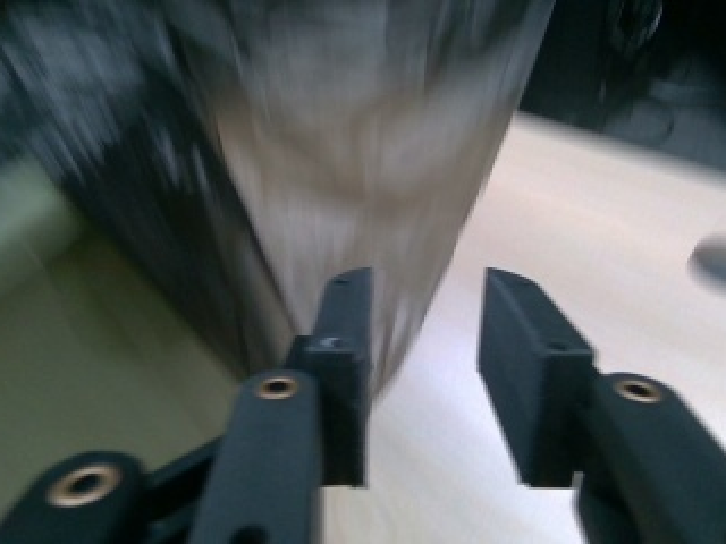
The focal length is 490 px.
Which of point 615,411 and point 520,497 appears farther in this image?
point 520,497

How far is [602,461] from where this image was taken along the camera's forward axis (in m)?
0.06

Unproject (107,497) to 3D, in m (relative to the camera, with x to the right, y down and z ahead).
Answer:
(-0.028, 0.024, 0.054)

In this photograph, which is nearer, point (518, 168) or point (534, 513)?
point (534, 513)

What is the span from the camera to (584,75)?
1.46 meters

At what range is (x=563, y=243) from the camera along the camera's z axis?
35.0 cm

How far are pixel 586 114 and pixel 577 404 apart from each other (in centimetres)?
170.5

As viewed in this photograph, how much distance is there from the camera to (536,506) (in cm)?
22.9

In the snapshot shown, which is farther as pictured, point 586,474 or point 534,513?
point 534,513

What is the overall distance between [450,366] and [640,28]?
1.75 metres

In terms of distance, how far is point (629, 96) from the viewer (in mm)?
1681

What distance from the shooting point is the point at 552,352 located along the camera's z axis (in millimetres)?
70

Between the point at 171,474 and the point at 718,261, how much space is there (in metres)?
0.36

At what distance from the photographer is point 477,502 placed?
0.23 metres

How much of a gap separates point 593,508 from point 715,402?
0.24 meters

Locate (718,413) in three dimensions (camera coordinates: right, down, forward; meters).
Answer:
(0.180, 0.072, 0.242)

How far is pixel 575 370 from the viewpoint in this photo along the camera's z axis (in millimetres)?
70

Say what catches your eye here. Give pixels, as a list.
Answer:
- blurred bag [352, 137]
